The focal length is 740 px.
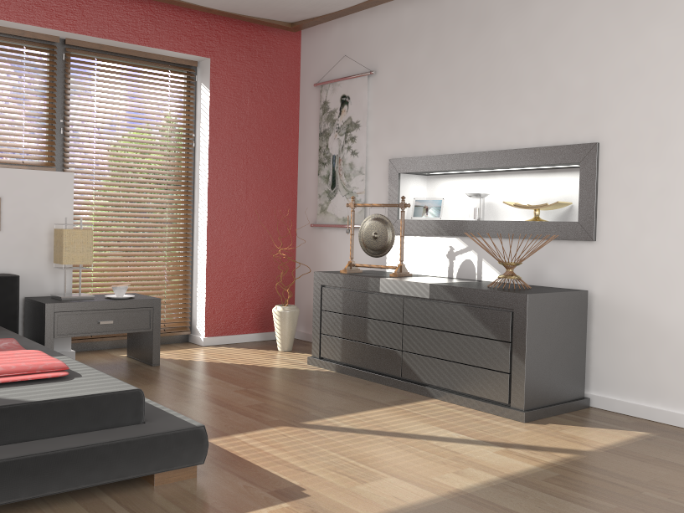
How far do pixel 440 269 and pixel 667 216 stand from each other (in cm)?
152

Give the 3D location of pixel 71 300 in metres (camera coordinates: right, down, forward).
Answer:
(-1.59, 0.26, 4.40)

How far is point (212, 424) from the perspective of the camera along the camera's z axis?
11.0 feet

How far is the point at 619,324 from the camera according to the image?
12.3 ft

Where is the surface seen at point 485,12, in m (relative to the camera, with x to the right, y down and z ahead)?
(0.86, -1.46, 4.41)

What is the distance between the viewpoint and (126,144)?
5224 millimetres

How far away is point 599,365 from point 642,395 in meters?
0.26

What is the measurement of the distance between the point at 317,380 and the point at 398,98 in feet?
6.49

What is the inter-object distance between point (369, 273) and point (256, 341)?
4.49ft

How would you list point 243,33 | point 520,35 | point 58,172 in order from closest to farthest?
point 520,35
point 58,172
point 243,33

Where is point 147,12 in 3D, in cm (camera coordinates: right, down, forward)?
(-133, -168, 508)

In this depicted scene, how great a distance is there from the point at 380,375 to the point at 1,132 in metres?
2.83

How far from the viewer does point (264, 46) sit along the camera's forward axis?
223 inches

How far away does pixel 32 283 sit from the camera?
4606 millimetres

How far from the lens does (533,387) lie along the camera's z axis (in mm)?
3553

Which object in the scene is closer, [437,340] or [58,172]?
[437,340]

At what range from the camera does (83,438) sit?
2.45 m

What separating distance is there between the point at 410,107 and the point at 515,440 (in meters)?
2.49

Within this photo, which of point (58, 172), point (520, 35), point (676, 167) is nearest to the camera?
point (676, 167)

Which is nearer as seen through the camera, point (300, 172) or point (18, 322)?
point (18, 322)

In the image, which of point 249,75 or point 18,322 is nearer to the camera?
point 18,322

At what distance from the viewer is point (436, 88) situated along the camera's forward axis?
4.72 m

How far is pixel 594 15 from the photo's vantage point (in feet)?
12.6
